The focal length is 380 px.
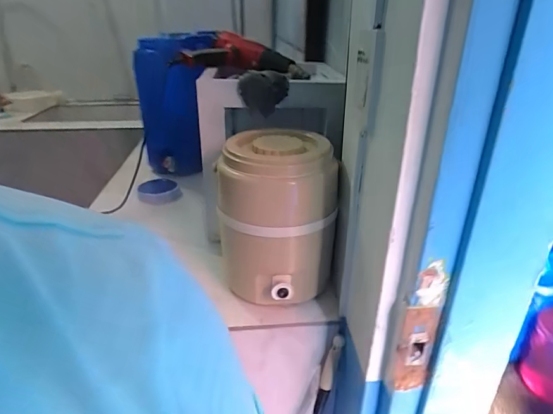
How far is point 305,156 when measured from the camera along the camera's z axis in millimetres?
594

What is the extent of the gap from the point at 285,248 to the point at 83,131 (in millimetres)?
1857

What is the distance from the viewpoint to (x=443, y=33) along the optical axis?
339mm

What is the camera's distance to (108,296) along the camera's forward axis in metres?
0.16

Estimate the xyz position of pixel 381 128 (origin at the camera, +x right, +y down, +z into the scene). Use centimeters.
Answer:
(14.1, -10.5, 51.7)

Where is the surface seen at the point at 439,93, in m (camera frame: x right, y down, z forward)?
(0.153, -0.107, 0.363)

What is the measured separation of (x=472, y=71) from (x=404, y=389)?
422 mm

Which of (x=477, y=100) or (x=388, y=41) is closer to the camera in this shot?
(x=477, y=100)

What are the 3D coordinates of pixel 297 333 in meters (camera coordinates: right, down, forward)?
(0.038, 0.225, 0.685)

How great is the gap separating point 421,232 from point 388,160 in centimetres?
15.7

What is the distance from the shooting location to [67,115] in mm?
2152

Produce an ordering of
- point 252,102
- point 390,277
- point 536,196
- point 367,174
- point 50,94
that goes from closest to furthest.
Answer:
point 536,196, point 390,277, point 367,174, point 252,102, point 50,94

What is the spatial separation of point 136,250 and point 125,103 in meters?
2.38

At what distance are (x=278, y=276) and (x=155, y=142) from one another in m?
0.75

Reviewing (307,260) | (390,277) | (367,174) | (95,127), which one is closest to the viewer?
(390,277)

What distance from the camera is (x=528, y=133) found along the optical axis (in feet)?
1.17

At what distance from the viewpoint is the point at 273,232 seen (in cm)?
61.0

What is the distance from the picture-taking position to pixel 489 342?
484mm

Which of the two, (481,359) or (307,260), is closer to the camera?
(481,359)

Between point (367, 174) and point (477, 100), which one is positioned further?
point (367, 174)

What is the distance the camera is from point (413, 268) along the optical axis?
0.45 meters

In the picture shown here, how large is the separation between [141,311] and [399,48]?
393 mm

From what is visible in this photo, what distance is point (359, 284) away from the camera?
2.242ft
